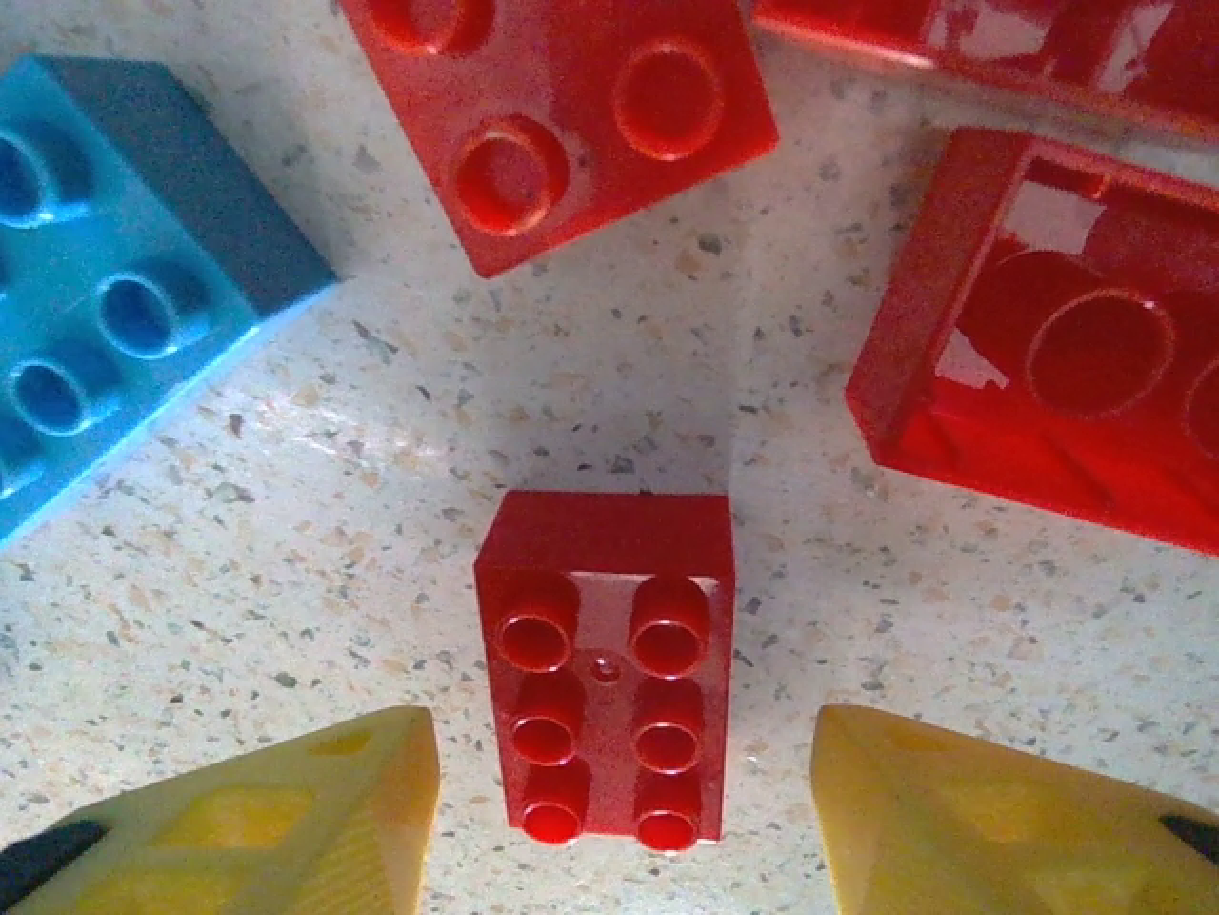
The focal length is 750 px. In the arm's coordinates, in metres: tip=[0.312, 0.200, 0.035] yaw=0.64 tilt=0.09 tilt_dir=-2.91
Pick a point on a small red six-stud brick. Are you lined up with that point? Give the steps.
Small red six-stud brick: at (606, 692)
Going straight down, the gripper lands at: (624, 727)
Error right in the picture ≈ -0.003 m
Error up in the picture ≈ 0.003 m
Picture right, in the arm's axes = (cos(yaw), sin(yaw)) = (cos(0.64), sin(0.64)) = (0.802, 0.597)
Picture up, in the arm's axes = (-sin(yaw), cos(yaw)) = (-0.597, 0.802)
Move = error right × picture right + error up × picture up = -0.003 × (0.802, 0.597) + 0.003 × (-0.597, 0.802) = (-0.004, 0.001) m
Target = tip + move = (0.312, 0.200) + (-0.004, 0.001) = (0.308, 0.201) m
Length of the move = √((-0.004)² + 0.001²) = 0.004 m
Lined up (within 0.02 m)? 0.004 < 0.02, so yes
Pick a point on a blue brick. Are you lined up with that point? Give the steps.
Blue brick: at (115, 286)
Going straight down, the gripper lands at: (624, 727)
Error right in the picture ≈ -0.050 m
Error up in the picture ≈ 0.056 m
Picture right, in the arm's axes = (cos(yaw), sin(yaw)) = (cos(0.64), sin(0.64)) = (0.802, 0.597)
Picture up, in the arm's axes = (-sin(yaw), cos(yaw)) = (-0.597, 0.802)
Move = error right × picture right + error up × picture up = -0.050 × (0.802, 0.597) + 0.056 × (-0.597, 0.802) = (-0.074, 0.015) m
Target = tip + move = (0.312, 0.200) + (-0.074, 0.015) = (0.238, 0.215) m
Length of the move = √((-0.074)² + 0.015²) = 0.076 m
Lined up (within 0.02 m)? 0.076 ≥ 0.02, so no
